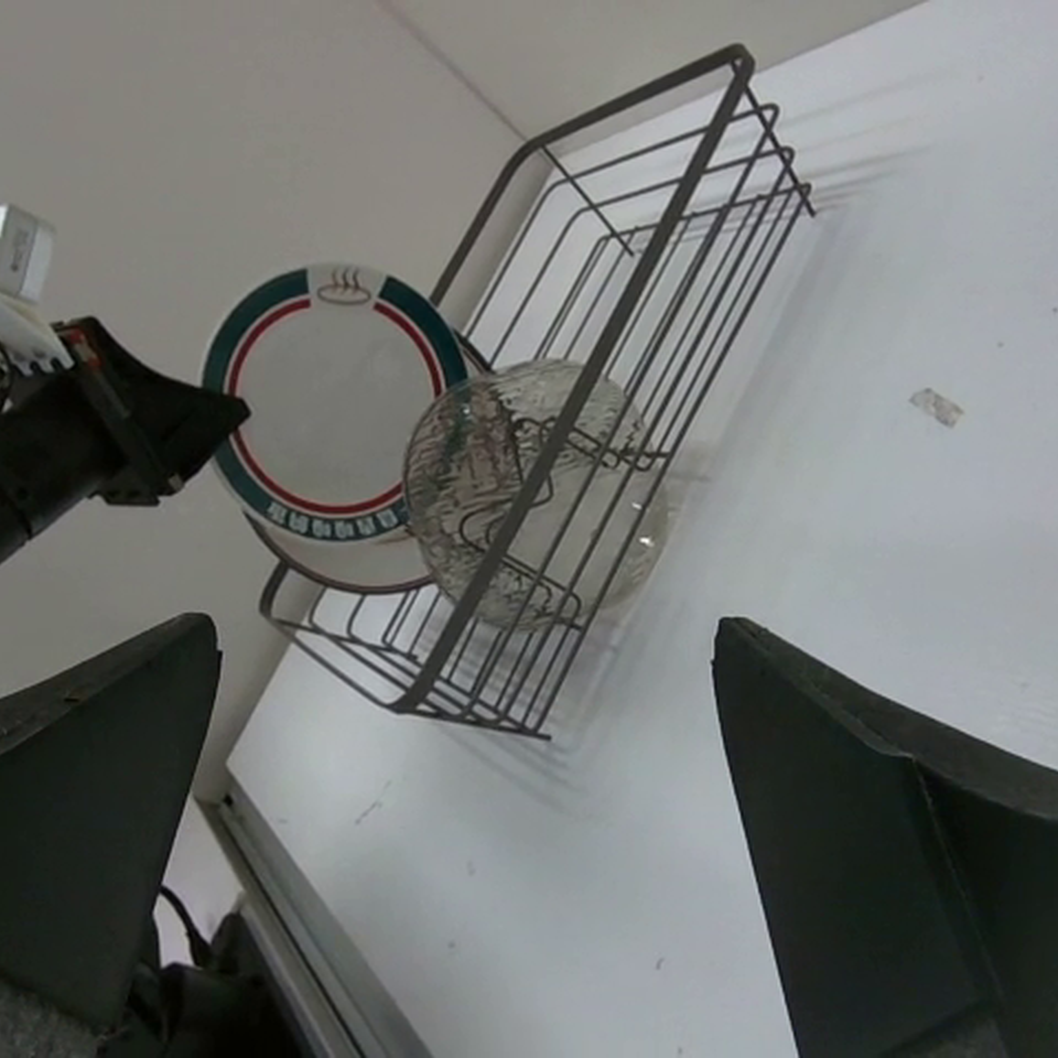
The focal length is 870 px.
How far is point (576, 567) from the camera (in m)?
0.474
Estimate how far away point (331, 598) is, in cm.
79.7
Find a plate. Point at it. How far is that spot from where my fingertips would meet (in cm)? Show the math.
Where the fingertips would meet: at (461, 634), depth ≈ 14.9 cm
Plate: at (336, 353), depth ≈ 55.0 cm
Ahead = object depth - fingertip depth = 55.0 - 14.9 = 40.1 cm
Right of the fingertips ≈ -9.6 cm
Down from the fingertips ≈ -12.6 cm
Straight-line distance = sqrt(ahead^2 + right^2 + down^2) = sqrt(40.1^2 + (-9.6)^2 + (-12.6)^2) = 43.1 cm
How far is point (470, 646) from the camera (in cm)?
57.9
